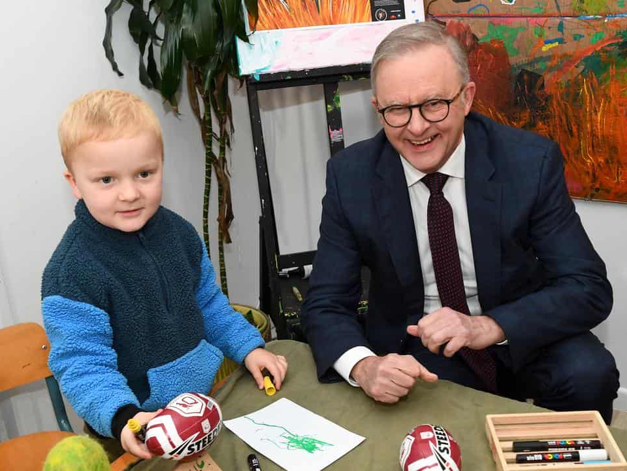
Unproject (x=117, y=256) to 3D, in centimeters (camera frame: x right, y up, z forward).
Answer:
(-39, -4, 127)

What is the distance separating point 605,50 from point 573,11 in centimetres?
16

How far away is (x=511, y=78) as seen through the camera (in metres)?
2.19

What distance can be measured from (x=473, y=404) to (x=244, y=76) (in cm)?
142

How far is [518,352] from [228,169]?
64.0 inches

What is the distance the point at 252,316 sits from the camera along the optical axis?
2.21 metres

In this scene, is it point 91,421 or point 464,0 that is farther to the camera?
point 464,0

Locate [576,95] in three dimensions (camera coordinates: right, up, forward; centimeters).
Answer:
(88, 47, 206)

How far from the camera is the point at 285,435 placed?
45.2 inches

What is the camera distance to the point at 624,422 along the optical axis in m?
2.24

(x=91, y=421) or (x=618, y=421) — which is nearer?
(x=91, y=421)

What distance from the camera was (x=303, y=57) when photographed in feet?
6.90

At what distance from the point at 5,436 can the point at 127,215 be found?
2.45 feet

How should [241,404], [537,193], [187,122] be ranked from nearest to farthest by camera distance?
[241,404] → [537,193] → [187,122]

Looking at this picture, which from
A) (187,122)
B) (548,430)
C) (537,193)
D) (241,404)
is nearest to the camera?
(548,430)

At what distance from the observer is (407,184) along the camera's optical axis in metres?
1.61

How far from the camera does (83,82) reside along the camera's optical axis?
77.7 inches

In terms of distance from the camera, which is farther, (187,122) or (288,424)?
(187,122)

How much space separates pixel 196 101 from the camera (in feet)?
7.72

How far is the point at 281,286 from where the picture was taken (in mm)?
2368

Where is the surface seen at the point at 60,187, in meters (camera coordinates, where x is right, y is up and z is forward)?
(-0.75, 0.14, 1.90)

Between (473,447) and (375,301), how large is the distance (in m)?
0.70

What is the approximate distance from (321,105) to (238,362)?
5.22ft
